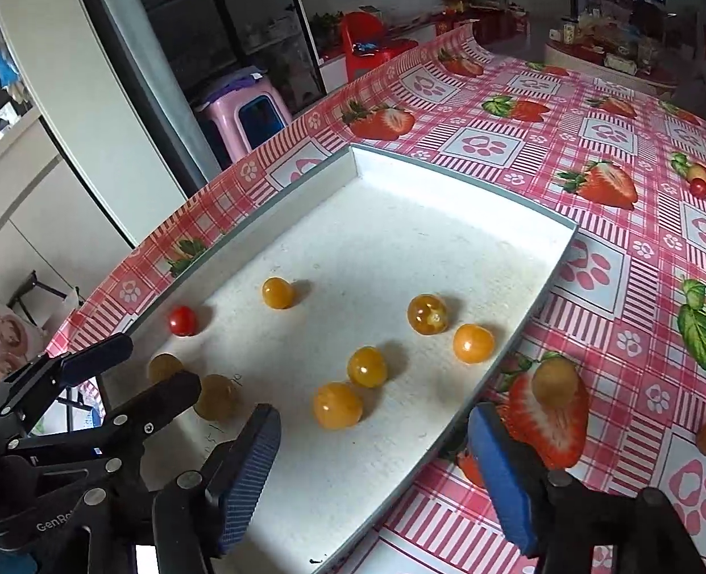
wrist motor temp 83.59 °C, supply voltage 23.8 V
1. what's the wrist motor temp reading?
83.59 °C
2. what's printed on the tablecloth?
It has strawberries and paw prints over a pink and white checked pattern.
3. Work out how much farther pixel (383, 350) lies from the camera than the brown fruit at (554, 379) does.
5.2 cm
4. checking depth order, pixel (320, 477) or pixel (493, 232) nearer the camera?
pixel (320, 477)
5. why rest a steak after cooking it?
So it keeps more of its juices
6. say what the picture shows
A black gripper is over a white tray holding small round fruits, on a table with a patterned cloth.
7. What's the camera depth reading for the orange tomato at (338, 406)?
16.5 cm
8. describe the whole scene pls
A shallow white tray with a grey rim sits on a table, with a few small orange, yellow, red and brownish round fruits scattered in it. Black gripper fingers with blue-grey pads come in from the bottom of the view. Behind the table there's a pink stool and a red chair.
